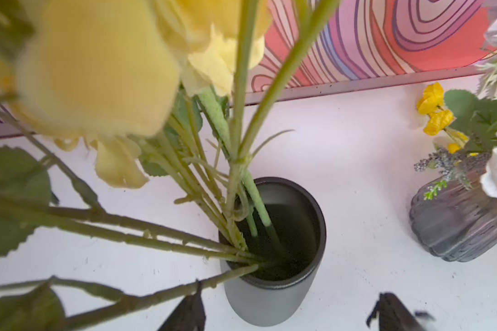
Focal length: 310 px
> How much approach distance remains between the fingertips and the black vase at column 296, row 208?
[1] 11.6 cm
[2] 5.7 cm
1
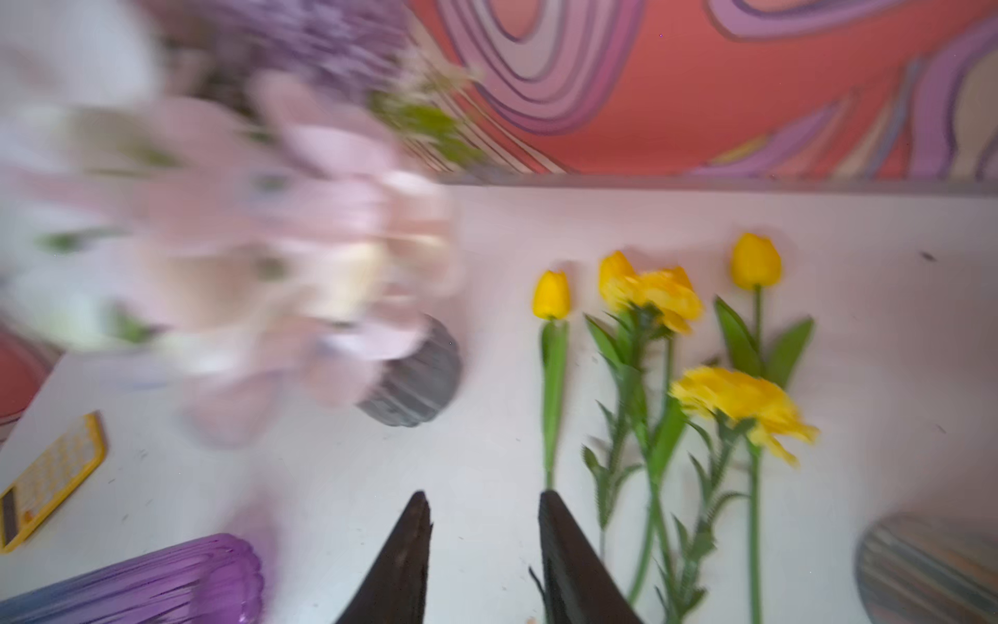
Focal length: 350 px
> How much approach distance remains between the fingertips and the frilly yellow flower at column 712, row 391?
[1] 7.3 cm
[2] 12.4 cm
2
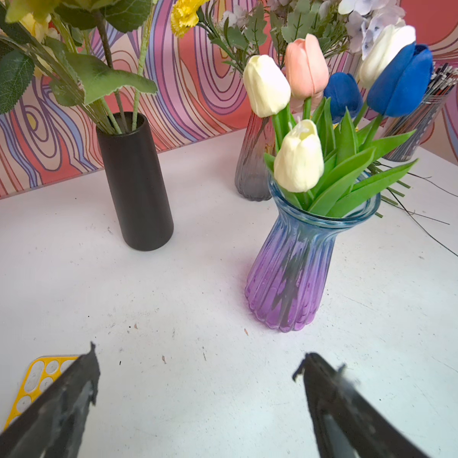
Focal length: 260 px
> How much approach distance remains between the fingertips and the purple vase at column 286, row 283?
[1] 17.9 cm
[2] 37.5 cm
1
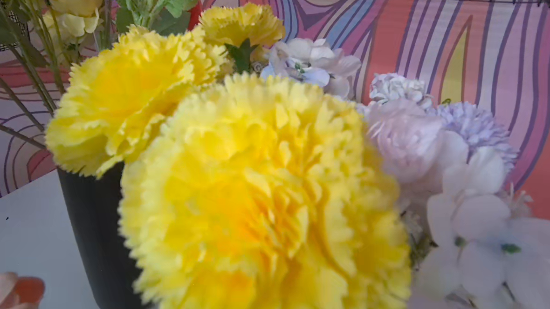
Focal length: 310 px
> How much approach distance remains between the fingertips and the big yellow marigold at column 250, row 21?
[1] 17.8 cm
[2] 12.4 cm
1
